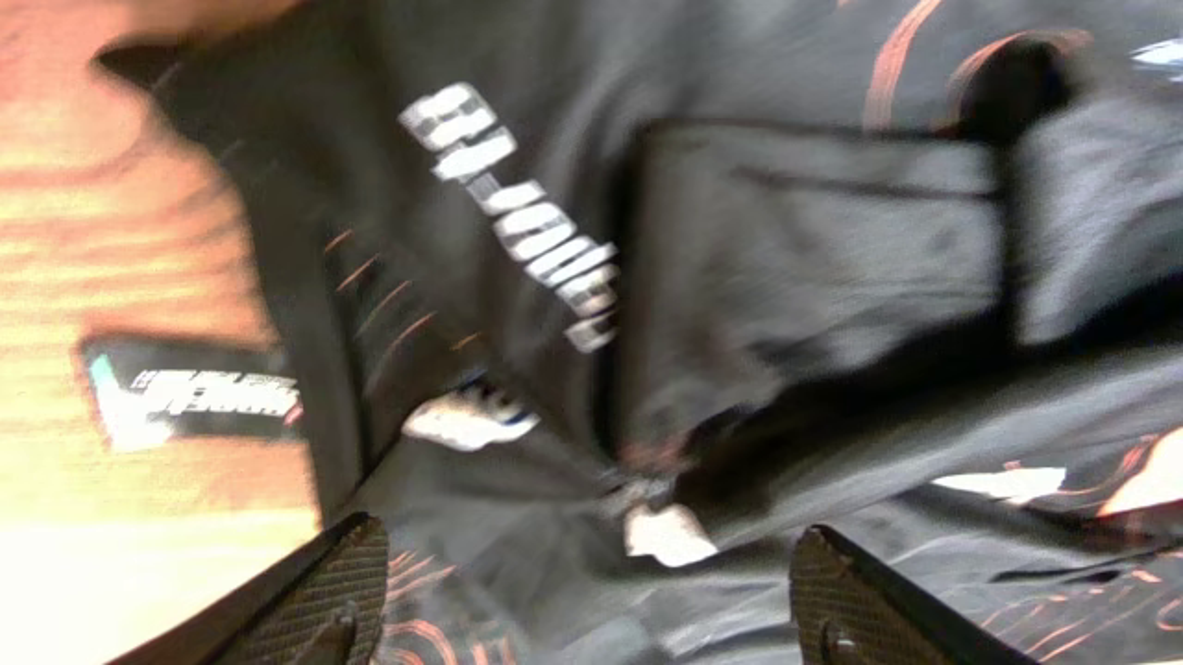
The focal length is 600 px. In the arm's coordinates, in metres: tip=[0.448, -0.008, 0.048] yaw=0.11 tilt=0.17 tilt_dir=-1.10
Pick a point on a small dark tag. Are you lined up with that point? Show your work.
Small dark tag: pixel (178, 388)
Where the gripper would land: (578, 388)
Offset right in the image ≈ -0.094 m
Offset up in the image ≈ -0.011 m
Image right, in the arm's axes = (cos(yaw), sin(yaw)) = (cos(0.11), sin(0.11)) = (0.994, 0.110)
Image up, in the arm's axes = (-sin(yaw), cos(yaw)) = (-0.110, 0.994)
Move = offset right * image right + offset up * image up = -0.094 * (0.994, 0.110) + (-0.011) * (-0.110, 0.994) = (-0.092, -0.021) m
Goal = tip + move = (0.448, -0.008) + (-0.092, -0.021) = (0.356, -0.029) m
Distance to move = sqrt((-0.092)^2 + (-0.021)^2) = 0.094 m
Lined up (within 0.02 m)? 0.094 >= 0.02, so no
